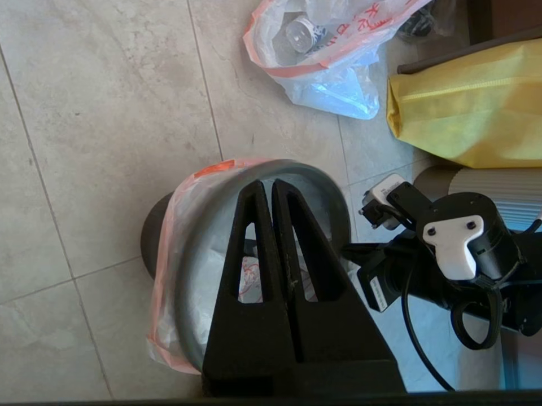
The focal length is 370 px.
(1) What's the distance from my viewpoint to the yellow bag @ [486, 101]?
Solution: 77.2 cm
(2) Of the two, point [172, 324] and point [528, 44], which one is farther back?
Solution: point [528, 44]
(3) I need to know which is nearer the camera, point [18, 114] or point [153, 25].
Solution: point [18, 114]
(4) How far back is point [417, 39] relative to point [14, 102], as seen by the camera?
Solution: 41.8 cm
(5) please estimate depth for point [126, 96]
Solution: 59.9 cm
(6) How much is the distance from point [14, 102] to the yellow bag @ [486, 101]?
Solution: 85.4 cm
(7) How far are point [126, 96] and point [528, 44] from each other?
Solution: 70.3 cm
